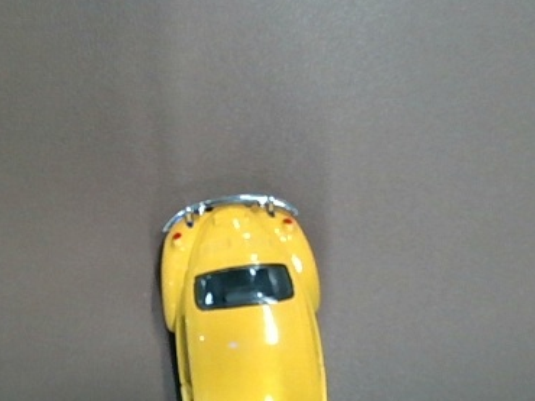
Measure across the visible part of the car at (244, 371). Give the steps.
Physical span ≈ 4.0 cm
Opposite edges: (178, 377), (323, 365)
Span in pixels = √((323 − 178)² + (377 − 365)²) = 145 px
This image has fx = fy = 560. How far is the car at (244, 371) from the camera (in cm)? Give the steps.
Distance from the camera = focal length × physical span ÷ span in pixels = 560 × 4.0 ÷ 145 = 15.4 cm
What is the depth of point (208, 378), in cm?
14.9
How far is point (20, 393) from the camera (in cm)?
17.7
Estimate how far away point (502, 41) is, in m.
0.171
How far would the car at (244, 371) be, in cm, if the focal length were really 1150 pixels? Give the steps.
Distance from the camera = focal length × physical span ÷ span in pixels = 1150 × 4.0 ÷ 145 = 31.7 cm
